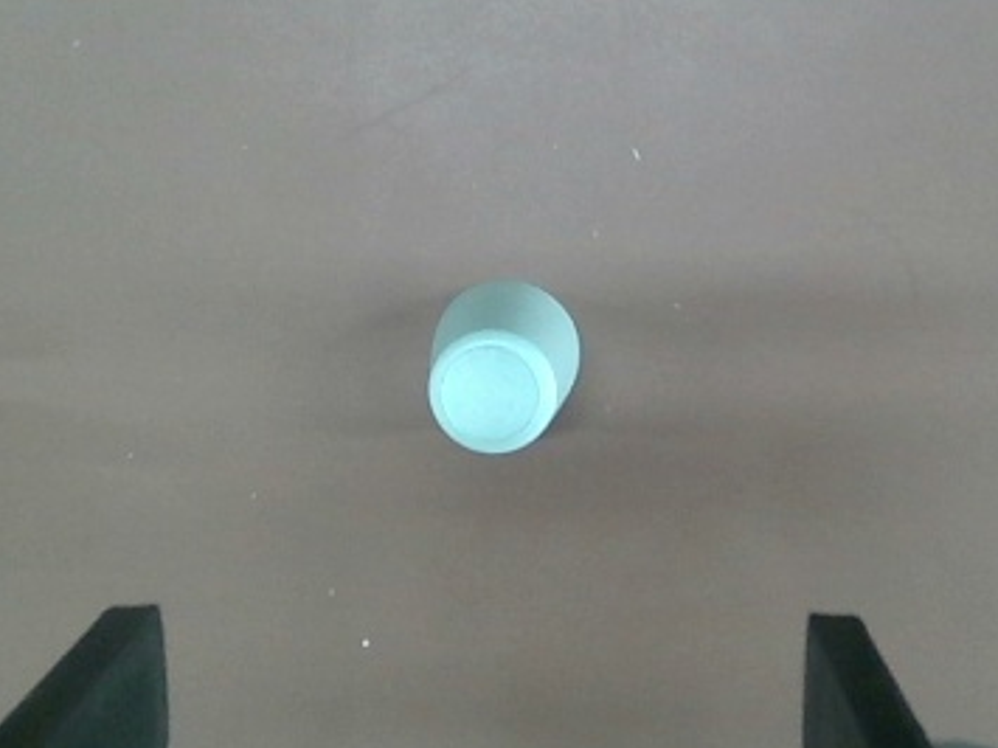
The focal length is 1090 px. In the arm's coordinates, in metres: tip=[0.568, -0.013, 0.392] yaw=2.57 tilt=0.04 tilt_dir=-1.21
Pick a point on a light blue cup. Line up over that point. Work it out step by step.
Light blue cup: pixel (510, 344)
Spot straight below the gripper: (564, 287)
Gap right in the image ≈ -0.021 m
Gap up in the image ≈ -0.015 m
Image right, in the arm's axes = (cos(yaw), sin(yaw)) = (cos(2.57), sin(2.57)) = (-0.841, 0.541)
Image up, in the arm's axes = (-sin(yaw), cos(yaw)) = (-0.541, -0.841)
Move = gap right * image right + gap up * image up = -0.021 * (-0.841, 0.541) + (-0.015) * (-0.541, -0.841) = (0.026, 0.001) m
New position = tip + move = (0.568, -0.013) + (0.026, 0.001) = (0.594, -0.012) m
Distance to move = sqrt(0.026^2 + 0.001^2) = 0.026 m
Already lined up (within 0.02 m)? 0.026 >= 0.02, so no
